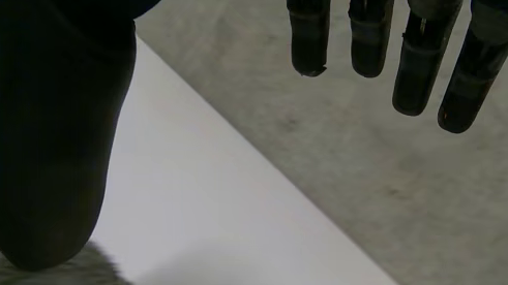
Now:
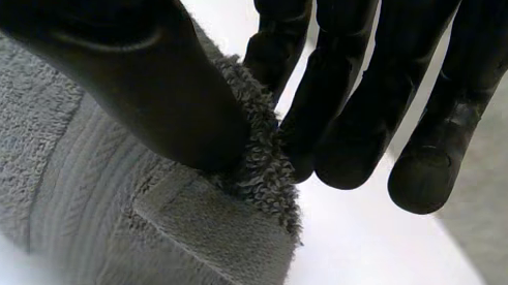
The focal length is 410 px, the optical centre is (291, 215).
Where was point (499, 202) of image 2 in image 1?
[431, 235]
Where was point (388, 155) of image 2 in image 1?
[314, 207]
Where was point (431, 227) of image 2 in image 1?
[374, 273]
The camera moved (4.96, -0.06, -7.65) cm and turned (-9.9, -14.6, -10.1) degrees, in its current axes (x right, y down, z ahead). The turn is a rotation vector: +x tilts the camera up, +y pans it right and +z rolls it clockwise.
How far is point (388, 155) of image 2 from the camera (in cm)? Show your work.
Match in image 1: (314, 207)
Lens distortion: small
Without the rotation = (314, 207) rotated by (9.9, 14.6, 10.1) degrees = (432, 147)
Parallax in x = 432 - 388 = 44 px
Pixels from centre = 432 - 291 = 141 px
Depth = (focal length * move right - pixels from centre * move ahead) / parallax = (410 * 4.96 - 141 * (-7.65)) / 44 = (2033.6 - (-1078.65)) / 44 = 3112.25 / 44 = 70.7 cm
